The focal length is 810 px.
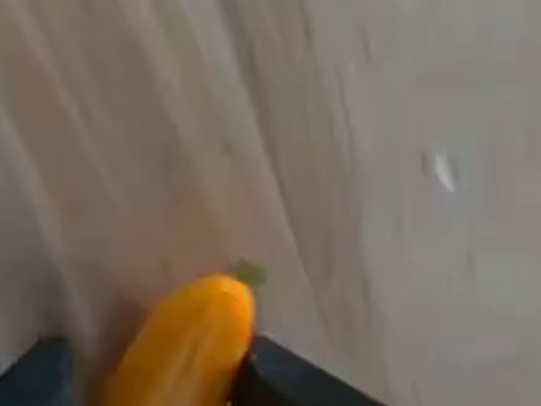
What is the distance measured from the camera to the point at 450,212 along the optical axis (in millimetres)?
108

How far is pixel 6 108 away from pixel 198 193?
0.026 m

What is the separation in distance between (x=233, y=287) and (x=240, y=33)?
0.102 feet

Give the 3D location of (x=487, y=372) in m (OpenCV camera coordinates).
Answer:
(0.029, 0.024, 0.120)

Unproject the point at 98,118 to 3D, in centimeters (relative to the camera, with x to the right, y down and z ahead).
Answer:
(-2.0, -1.0, 9.4)

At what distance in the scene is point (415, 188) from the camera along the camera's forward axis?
106mm

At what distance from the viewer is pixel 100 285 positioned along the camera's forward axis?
0.103 meters

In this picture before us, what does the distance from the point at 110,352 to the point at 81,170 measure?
27mm

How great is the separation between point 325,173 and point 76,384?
1.58 inches

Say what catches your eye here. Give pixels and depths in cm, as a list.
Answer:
- small orange pepper (168, 404): 9.8 cm

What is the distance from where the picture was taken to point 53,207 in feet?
0.320

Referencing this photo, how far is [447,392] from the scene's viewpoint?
0.393 feet

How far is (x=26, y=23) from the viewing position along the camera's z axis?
3.47 inches

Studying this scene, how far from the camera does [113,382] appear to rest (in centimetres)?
10.3

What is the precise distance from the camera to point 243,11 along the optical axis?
0.304ft
